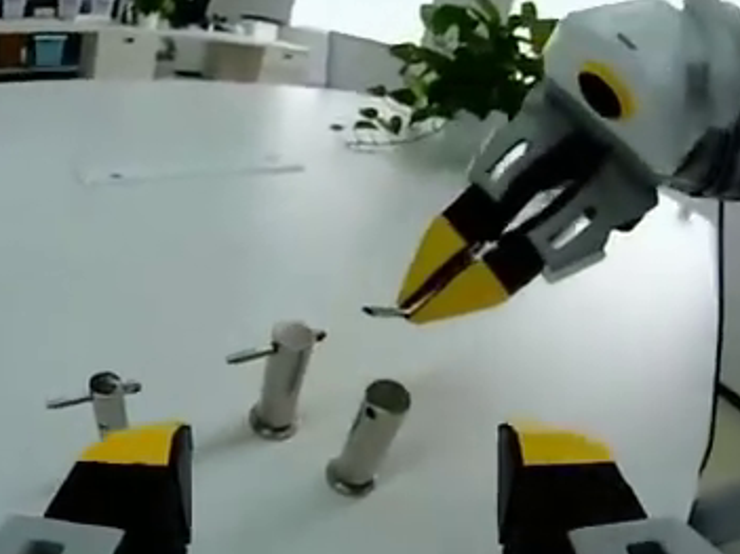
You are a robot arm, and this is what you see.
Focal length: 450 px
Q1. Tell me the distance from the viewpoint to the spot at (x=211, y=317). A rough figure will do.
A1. 29 cm.

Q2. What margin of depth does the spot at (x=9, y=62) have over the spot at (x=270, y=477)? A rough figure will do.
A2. 267 cm.

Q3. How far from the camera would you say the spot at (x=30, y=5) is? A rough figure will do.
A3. 291 cm.

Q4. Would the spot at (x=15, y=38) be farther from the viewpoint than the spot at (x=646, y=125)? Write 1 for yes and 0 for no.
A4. 1

